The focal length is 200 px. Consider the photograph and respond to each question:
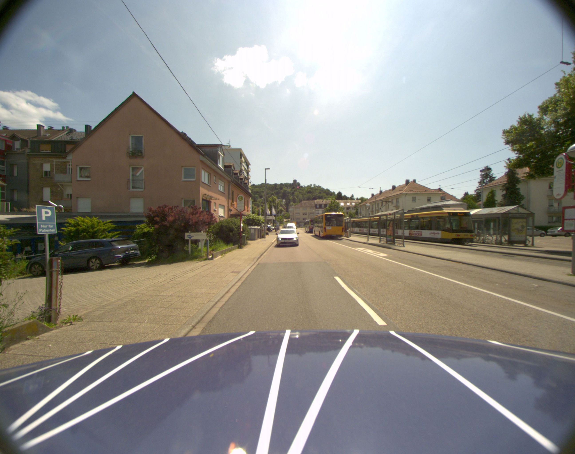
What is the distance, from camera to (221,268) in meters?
8.05

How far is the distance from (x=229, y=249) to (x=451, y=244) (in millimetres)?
16548

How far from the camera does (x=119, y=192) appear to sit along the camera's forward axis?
1739 cm

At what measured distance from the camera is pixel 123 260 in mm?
9556

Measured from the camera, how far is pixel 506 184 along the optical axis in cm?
3706

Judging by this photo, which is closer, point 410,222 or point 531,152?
point 531,152

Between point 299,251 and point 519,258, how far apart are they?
10.7 meters

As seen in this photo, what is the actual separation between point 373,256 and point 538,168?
14.9 m

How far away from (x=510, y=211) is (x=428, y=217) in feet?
21.9

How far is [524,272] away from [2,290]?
38.9 feet

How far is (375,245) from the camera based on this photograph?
54.0ft

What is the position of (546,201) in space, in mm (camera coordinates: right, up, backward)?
(46279, 4890, -36164)

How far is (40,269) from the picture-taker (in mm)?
2892

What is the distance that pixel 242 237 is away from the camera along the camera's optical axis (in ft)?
45.1

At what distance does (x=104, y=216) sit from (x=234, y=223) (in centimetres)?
1253

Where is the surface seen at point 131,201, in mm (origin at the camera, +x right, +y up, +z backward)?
(-13628, 2398, -17500)

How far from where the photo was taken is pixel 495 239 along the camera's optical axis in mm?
16847

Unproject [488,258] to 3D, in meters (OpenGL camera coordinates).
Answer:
(8.71, -1.29, -8.80)

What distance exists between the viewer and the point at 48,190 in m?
28.8

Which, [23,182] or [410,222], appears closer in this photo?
[410,222]

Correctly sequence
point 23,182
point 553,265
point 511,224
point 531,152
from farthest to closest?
point 23,182 → point 511,224 → point 531,152 → point 553,265

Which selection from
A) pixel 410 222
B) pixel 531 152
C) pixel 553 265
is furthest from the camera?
pixel 410 222

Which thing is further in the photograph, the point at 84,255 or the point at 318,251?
the point at 318,251
